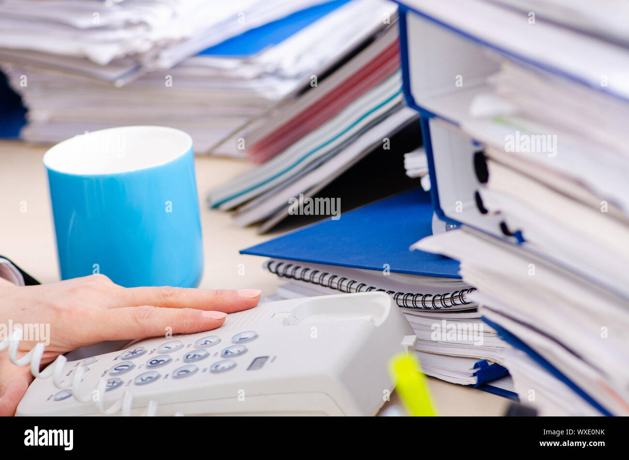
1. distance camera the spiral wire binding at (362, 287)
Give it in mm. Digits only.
584
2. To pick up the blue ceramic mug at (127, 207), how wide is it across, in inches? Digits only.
3.9
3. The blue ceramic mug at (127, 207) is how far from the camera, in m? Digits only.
0.593
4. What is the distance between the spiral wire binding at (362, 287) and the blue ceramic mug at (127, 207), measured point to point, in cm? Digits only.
14.8
